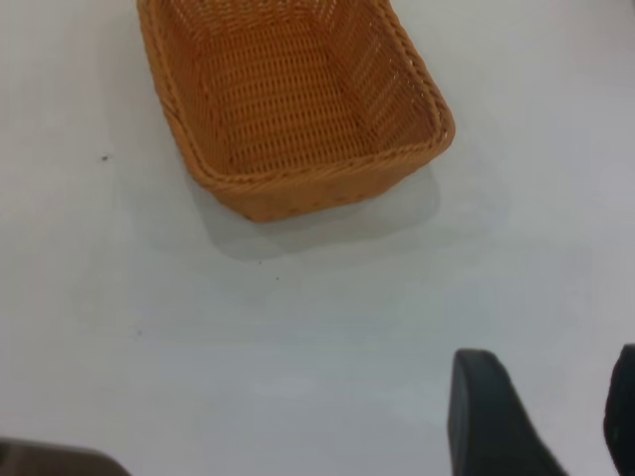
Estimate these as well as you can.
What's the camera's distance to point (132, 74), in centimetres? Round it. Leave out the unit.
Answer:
58
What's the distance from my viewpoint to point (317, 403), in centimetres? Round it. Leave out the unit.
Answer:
42
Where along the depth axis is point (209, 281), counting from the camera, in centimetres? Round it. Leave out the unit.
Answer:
47
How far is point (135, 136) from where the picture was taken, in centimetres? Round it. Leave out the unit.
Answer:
54
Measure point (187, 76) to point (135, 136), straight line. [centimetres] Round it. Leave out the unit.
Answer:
7
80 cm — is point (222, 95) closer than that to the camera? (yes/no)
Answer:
Yes
